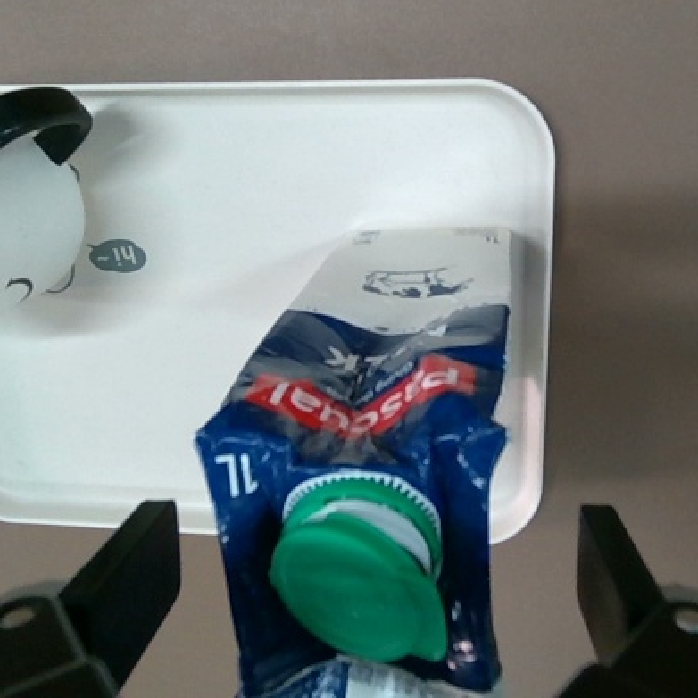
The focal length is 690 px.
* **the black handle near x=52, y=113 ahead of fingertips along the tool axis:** 4.5 in
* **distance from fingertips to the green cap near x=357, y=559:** 1.8 in
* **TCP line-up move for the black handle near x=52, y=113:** left by 5.3 in / up by 4.3 in
